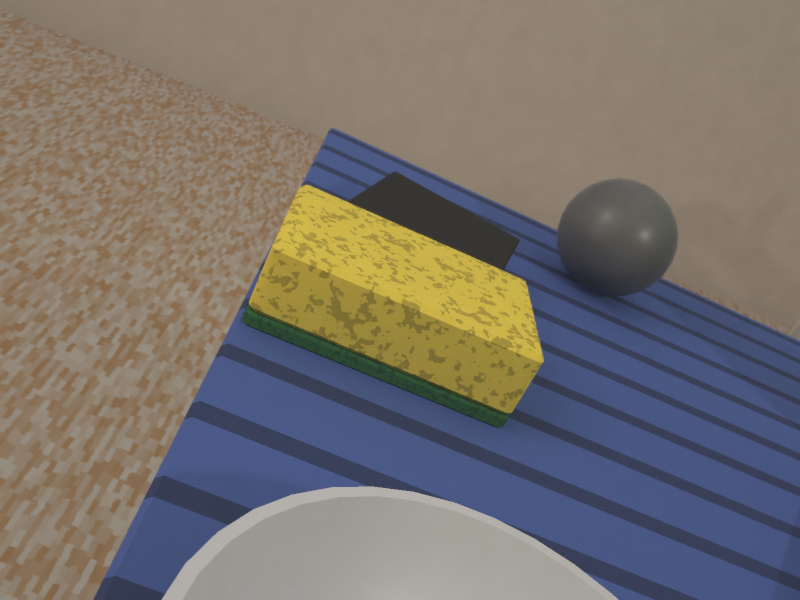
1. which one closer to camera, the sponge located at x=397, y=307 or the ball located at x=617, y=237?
sponge
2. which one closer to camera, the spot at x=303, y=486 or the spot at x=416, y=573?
spot at x=416, y=573
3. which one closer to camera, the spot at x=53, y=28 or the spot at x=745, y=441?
spot at x=745, y=441
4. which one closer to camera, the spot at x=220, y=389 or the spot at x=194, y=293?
spot at x=220, y=389
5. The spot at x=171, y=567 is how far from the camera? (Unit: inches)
7.6
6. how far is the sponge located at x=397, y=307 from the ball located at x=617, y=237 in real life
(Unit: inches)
7.8
